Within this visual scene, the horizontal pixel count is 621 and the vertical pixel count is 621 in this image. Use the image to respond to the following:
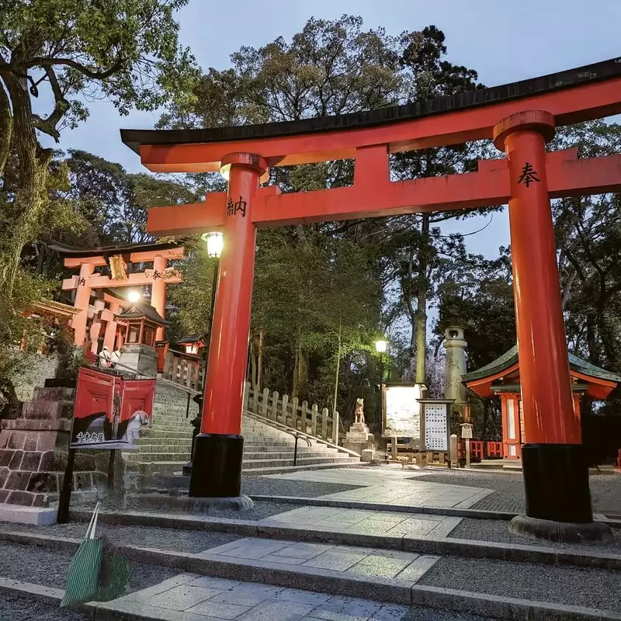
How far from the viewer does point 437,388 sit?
31.1m

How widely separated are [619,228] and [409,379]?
13214 mm

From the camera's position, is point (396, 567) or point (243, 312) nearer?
point (396, 567)

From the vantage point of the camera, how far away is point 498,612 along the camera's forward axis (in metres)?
2.83

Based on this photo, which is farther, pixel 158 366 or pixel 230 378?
pixel 158 366

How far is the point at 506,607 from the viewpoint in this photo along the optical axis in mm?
2824

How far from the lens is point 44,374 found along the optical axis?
1762cm

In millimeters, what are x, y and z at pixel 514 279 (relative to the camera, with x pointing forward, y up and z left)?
(5355, 368, -2387)

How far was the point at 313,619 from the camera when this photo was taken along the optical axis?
8.92ft

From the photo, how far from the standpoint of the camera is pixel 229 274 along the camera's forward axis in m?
6.15

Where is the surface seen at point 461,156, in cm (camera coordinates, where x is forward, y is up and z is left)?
(2380, 802, -786)

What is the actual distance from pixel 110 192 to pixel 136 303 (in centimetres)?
1849

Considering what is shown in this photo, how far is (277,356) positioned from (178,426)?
35.9 ft

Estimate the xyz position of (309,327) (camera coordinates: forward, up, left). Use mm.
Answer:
(18719, -715, 48)

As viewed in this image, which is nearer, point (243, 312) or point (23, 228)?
point (243, 312)

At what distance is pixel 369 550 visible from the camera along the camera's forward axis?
410cm

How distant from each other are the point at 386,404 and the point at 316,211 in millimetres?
10907

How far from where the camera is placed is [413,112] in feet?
20.0

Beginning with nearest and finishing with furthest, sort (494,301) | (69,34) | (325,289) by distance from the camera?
(69,34) < (325,289) < (494,301)

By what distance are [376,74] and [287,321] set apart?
1213 centimetres

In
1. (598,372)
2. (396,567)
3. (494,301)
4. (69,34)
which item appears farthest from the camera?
(494,301)

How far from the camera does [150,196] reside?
18484mm

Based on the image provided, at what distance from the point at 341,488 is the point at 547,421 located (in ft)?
14.1
